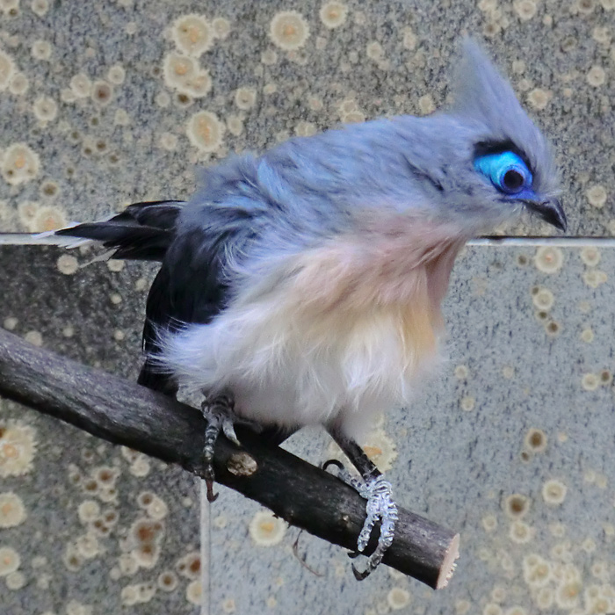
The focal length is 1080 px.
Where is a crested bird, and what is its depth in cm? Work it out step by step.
Position in the image: (329, 267)
Edge pixels: (170, 394), (522, 113)
Size in pixels = sqrt((522 - 170)**2 + (394 - 113)**2) = 450 px
True size ~ 21.0 cm
Depth = focal length * true size / size in pixels = 1080 * 21.0 / 450 = 50.4 cm
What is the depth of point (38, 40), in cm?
70.5
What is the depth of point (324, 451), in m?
0.72
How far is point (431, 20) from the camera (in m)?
0.73
